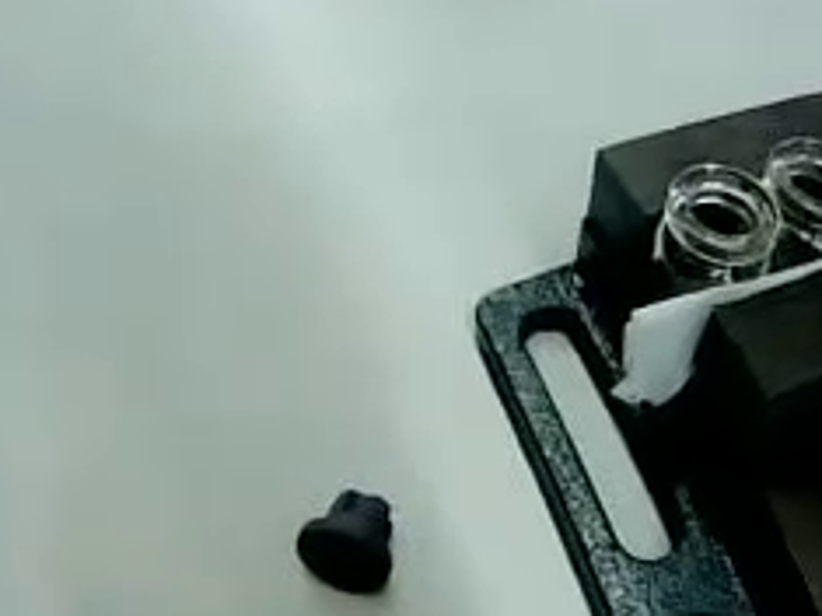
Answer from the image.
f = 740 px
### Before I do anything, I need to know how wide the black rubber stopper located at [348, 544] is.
17 mm

